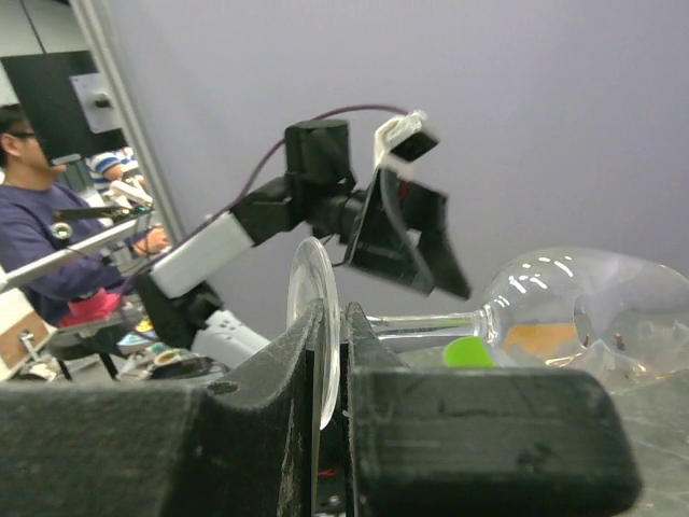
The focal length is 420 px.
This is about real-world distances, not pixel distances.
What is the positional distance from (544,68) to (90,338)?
155.2 centimetres

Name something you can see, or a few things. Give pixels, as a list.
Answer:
- bowl (560,307)

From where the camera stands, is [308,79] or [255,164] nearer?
[308,79]

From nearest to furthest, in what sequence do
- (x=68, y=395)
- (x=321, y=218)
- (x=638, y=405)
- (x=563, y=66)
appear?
(x=68, y=395) → (x=321, y=218) → (x=638, y=405) → (x=563, y=66)

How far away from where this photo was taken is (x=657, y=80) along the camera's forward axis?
742 mm

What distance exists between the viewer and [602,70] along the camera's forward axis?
0.736 meters

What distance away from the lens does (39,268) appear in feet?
2.747

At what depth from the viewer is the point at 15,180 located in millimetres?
1147

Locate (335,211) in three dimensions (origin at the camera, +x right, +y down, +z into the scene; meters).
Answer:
(-0.019, -0.047, 0.459)

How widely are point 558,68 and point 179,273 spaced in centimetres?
71.0

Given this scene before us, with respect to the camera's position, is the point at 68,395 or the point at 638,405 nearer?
the point at 68,395

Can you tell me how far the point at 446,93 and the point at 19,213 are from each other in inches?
40.69

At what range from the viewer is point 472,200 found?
82.6cm

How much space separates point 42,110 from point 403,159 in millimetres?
813

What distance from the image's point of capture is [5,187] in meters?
1.103

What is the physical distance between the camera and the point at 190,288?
585 millimetres

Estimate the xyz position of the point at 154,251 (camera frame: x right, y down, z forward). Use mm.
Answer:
(-468, -9, 996)

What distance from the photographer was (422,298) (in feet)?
2.975
